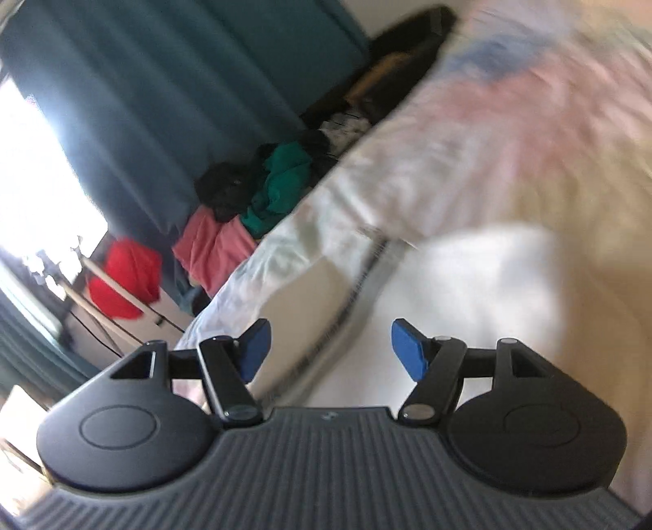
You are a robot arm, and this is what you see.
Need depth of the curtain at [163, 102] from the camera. 107.6 cm.
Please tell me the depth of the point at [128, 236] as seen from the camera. 111.4 cm.
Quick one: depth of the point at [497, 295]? 16.5 cm.
